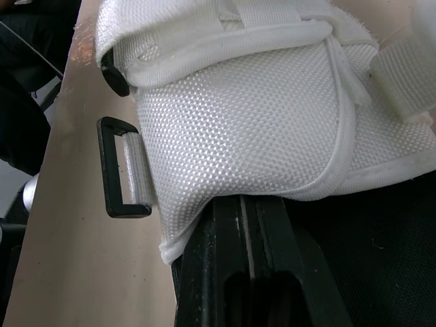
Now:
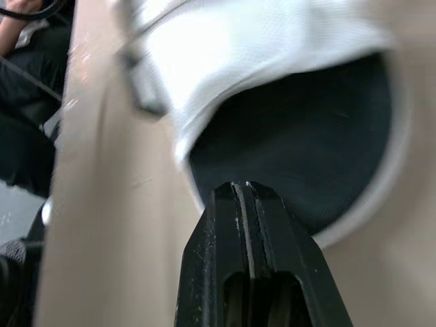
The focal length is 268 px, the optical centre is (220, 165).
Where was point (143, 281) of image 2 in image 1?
[132, 312]
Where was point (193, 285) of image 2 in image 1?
on the gripper
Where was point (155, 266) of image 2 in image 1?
[147, 298]
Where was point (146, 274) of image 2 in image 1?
[136, 304]
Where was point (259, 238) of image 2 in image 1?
on the gripper
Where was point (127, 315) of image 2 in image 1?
out of view
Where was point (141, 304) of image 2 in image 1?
out of view
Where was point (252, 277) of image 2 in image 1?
on the gripper
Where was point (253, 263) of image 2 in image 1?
on the gripper
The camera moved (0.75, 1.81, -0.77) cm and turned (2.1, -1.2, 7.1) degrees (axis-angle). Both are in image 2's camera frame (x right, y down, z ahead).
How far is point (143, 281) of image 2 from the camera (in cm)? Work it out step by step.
Match in image 1: (132, 312)
Lens distortion: small
Corrected for the turn = (132, 312) rotated by (-2.1, 1.2, -7.1) degrees = (156, 334)
Shift in y = 334 - 281 = 53 px
Pixels from centre = 334 - 165 = 169 px
Depth = (focal length * move down - pixels from centre * move ahead) / shift = (268 * 1.81 - 169 * (-0.77)) / 53 = (485.08 - (-130.13)) / 53 = 615.21 / 53 = 11.6 cm
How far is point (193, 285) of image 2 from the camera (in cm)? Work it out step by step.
Match in image 1: it moves with the camera, so can't triangulate
Estimated depth ≈ 5.4 cm
